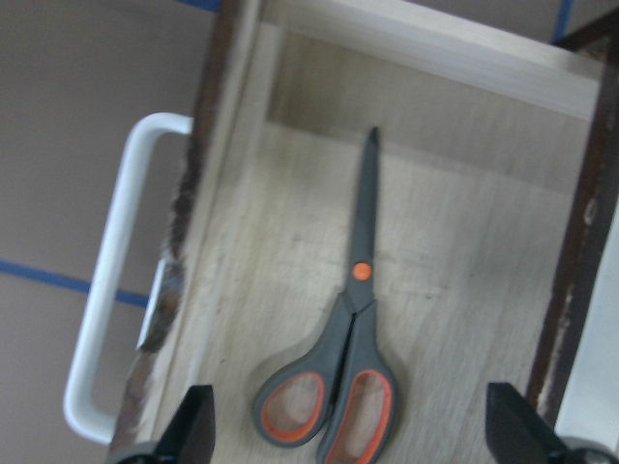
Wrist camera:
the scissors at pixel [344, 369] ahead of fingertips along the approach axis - 4 inches
